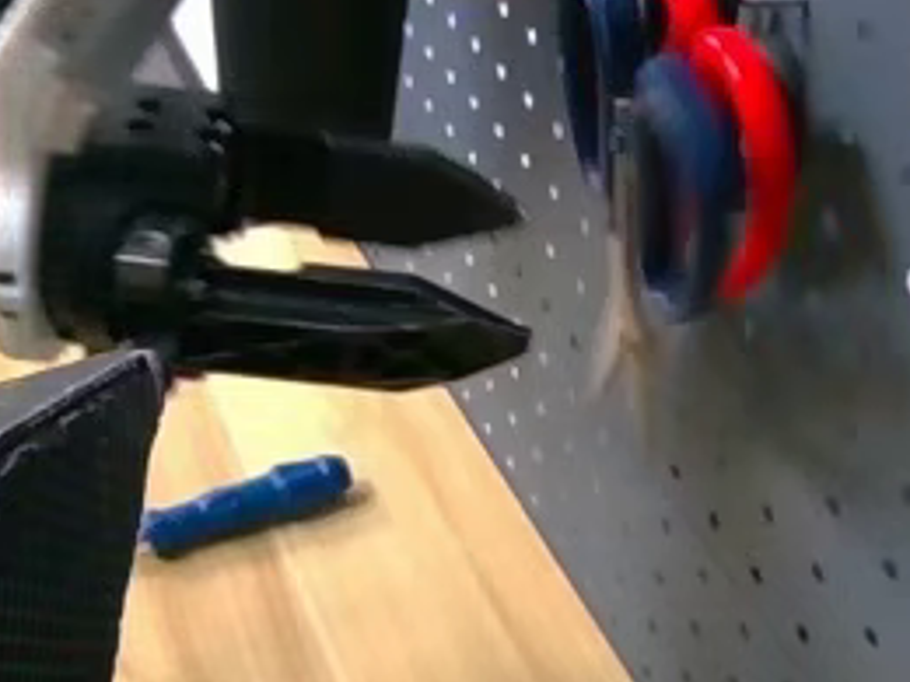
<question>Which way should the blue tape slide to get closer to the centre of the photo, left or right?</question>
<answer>left</answer>
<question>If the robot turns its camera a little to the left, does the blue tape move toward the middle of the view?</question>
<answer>no</answer>
